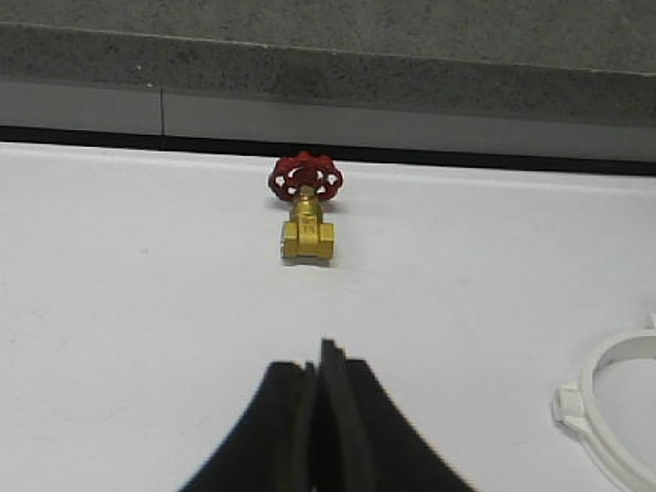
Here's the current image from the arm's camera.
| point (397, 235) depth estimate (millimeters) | 528 |
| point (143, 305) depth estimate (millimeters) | 451 |
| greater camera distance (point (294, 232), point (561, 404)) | point (294, 232) |
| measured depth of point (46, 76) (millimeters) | 529 |
